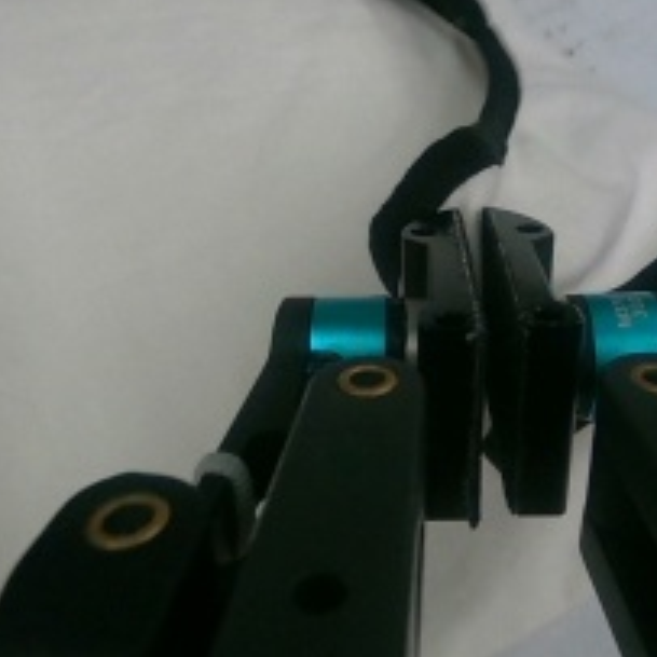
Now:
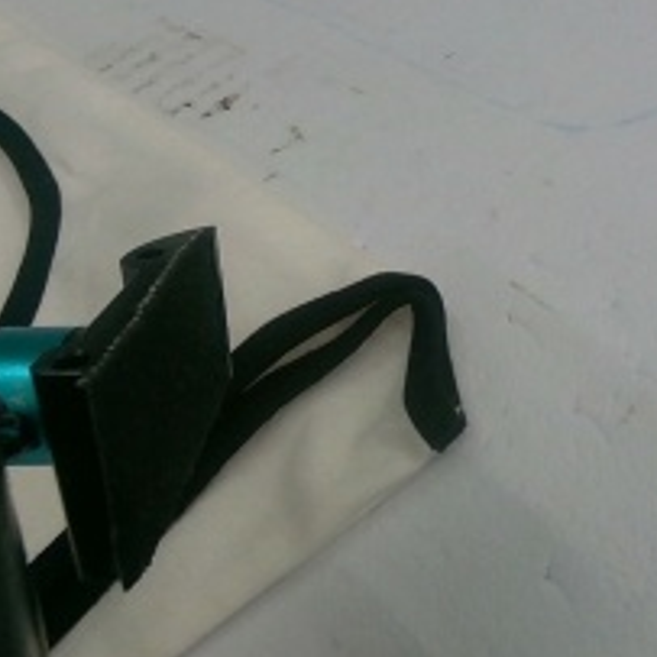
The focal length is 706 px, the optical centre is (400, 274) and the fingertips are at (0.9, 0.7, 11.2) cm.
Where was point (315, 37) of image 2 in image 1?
[647, 4]
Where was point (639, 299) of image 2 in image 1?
out of view
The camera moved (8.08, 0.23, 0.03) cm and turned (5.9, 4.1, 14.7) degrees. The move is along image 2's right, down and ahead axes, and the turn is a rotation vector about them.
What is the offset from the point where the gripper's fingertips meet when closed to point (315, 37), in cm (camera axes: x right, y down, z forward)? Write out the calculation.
In image 1: (647, 4)
Lens distortion: small
With the camera's turn undone = (647, 4) rotated by (-5.9, -4.1, -14.7) degrees = (521, 44)
Parallax in x = 521 - 315 = 206 px
Pixels from centre = 521 - 400 = 121 px
Depth = (focal length * move right - pixels from centre * move ahead) / parallax = (706 * 8.08 - 121 * 0.03) / 206 = (5704.48 - 3.63) / 206 = 5700.85 / 206 = 27.7 cm
Right of the camera = (x - centre x) * depth / focal length = (315 - 400) * 27.7 / 706 = -3.3 cm
Down from the camera = (y - centre y) * depth / focal length = (37 - 274) * 27.7 / 706 = -9.3 cm
Offset = (right, down, depth) - fingertips = (-3.3, -9.3, 27.7) - (0.9, 0.7, 11.2) = (-4.2, -10.0, 16.5) cm
Between the fingers? no
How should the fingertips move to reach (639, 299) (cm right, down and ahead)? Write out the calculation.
In image 1: out of view, so can't triangulate
Depth ≈ 18.4 cm
Right of the camera = (x - centre x) * depth / focal length = (639 - 400) * 18.4 / 706 = 6.2 cm
Down from the camera = (y - centre y) * depth / focal length = (299 - 274) * 18.4 / 706 = 0.7 cm
Offset = (right, down, depth) - fingertips = (6.2, 0.7, 18.4) - (0.9, 0.7, 11.2) = (5.3, 0.0, 7.2) cm
Between the fingers? no
